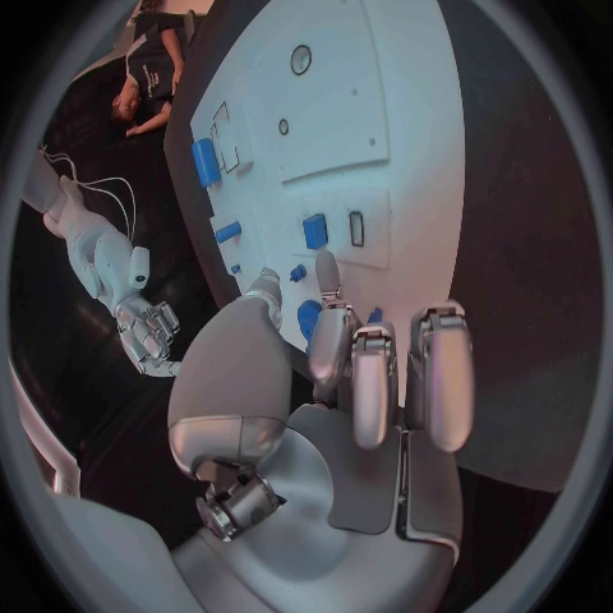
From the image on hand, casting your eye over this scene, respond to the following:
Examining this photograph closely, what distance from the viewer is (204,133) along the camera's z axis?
20.0 cm

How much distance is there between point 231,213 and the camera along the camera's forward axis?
9.35 inches

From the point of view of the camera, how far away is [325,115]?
98mm

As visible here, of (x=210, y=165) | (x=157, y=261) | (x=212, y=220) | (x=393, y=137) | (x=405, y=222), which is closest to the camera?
(x=393, y=137)

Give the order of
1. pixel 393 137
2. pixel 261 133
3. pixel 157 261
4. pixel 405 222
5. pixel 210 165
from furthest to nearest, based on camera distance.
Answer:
pixel 157 261
pixel 210 165
pixel 261 133
pixel 405 222
pixel 393 137

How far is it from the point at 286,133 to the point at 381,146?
8.6 centimetres

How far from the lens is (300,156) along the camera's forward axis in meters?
0.129

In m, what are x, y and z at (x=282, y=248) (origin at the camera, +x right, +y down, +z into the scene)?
(-0.036, -0.061, 0.218)

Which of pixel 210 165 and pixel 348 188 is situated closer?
pixel 348 188

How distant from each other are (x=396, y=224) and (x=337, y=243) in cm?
5.4

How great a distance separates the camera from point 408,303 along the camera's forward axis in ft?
0.456

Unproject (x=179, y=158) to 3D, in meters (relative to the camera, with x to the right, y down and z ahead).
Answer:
(-0.370, -0.334, 0.332)

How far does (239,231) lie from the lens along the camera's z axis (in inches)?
9.36

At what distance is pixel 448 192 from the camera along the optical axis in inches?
3.16

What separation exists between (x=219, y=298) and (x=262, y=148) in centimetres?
54.4

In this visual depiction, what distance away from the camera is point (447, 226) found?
3.58 inches

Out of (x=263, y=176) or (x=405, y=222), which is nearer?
(x=405, y=222)

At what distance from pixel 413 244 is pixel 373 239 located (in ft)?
0.102

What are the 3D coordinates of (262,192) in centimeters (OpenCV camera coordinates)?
(-6.0, -11.3, 19.1)

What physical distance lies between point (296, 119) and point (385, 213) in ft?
0.319

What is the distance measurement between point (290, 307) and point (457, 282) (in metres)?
0.225

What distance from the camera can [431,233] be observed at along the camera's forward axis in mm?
101
